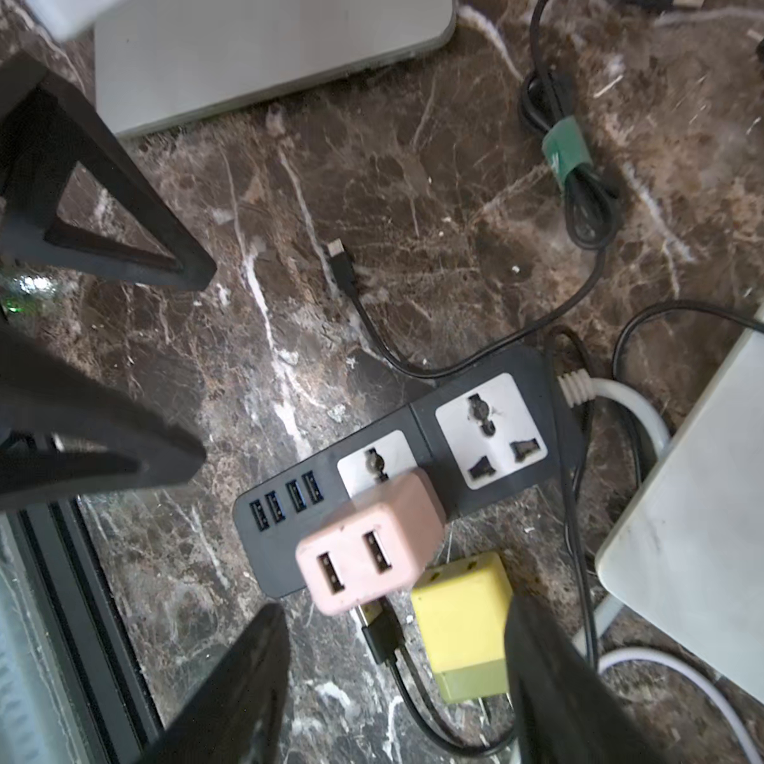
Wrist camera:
<question>For a straight-on approach to the closed silver laptop located at (274, 60), what lateral and vertical repositioning does the gripper need first?</question>
<answer>Left 6.6 cm and up 12.7 cm</answer>
<question>In which direction and by how much should the end effector translate sideways to align with the yellow adapter located at (465, 622)?</question>
<answer>Right 2.6 cm</answer>
<question>How far am I from the pink adapter located at (373, 542), measured at the fingertips?</question>
<answer>4.4 cm</answer>
<question>How far forward must the end effector still travel before its fingertips draw even with the closed silver laptop located at (274, 60)?</question>
<answer>20.0 cm</answer>
